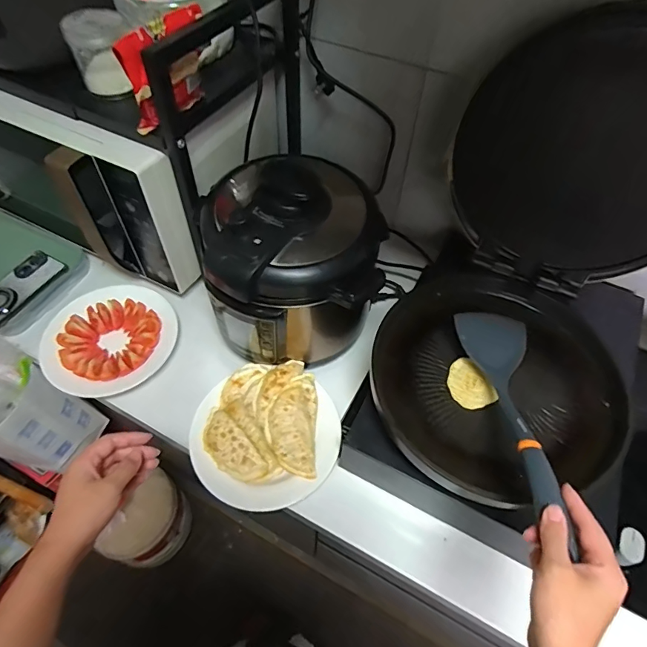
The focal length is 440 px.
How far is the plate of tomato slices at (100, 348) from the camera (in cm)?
77.0
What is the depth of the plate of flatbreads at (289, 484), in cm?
66.7
